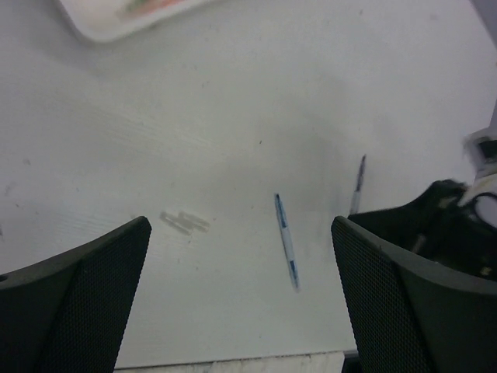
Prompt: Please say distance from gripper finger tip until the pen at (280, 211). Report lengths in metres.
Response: 0.230 m.

